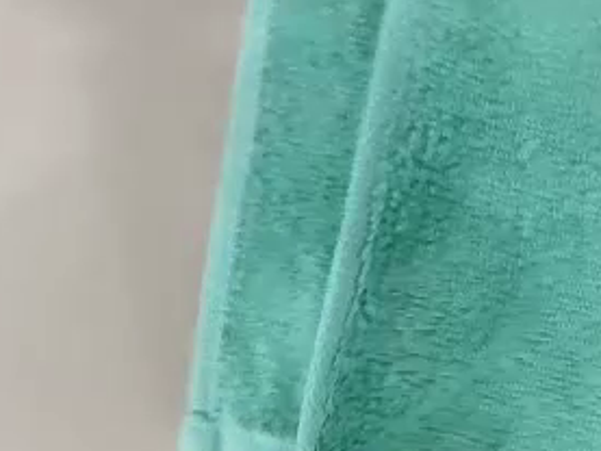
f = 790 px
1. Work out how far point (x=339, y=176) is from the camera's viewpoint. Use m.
0.180 metres
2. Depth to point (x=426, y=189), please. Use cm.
17.5 centimetres
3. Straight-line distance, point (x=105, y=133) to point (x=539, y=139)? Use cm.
10.7 centimetres
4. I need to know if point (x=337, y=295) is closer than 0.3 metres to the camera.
yes
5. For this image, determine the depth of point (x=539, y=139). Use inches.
6.5 inches
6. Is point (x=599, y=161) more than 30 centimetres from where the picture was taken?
no
